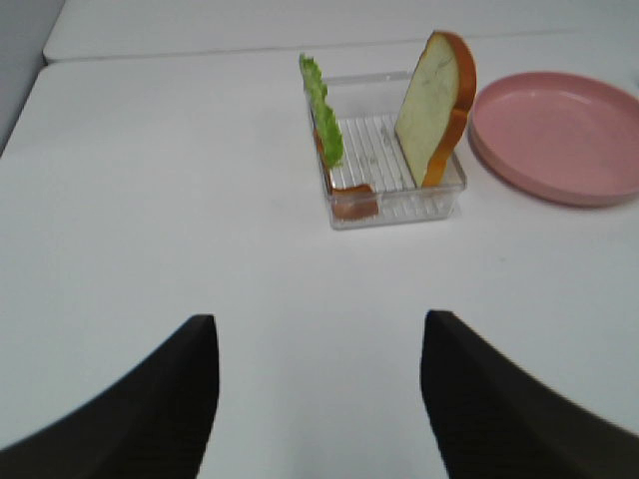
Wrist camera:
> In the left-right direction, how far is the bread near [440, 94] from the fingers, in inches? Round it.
5 in to the right
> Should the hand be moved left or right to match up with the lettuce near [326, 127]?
right
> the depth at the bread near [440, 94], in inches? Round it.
around 18 in
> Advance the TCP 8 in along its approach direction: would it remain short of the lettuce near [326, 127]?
yes
